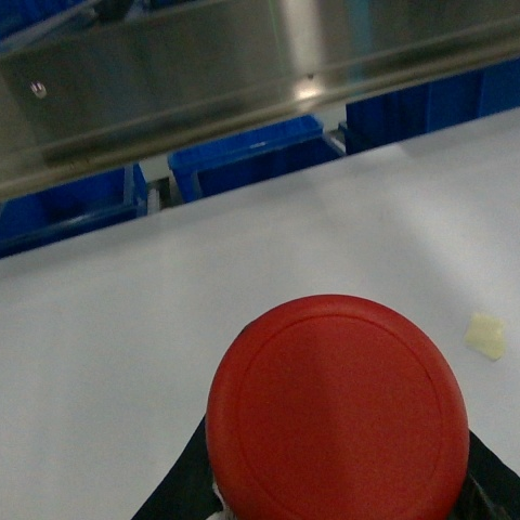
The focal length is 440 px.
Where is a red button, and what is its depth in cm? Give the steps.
Position in the image: (339, 417)
Endpoints: (208, 407), (464, 407)
Span in pixels = 464 - 208 = 256 px
Real span ≈ 3.8 cm
Distance = focal length × real span / span in pixels = 440 × 3.8 / 256 = 6.5 cm
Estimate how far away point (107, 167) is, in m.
0.359
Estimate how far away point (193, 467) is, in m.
0.066
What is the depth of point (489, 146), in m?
0.435
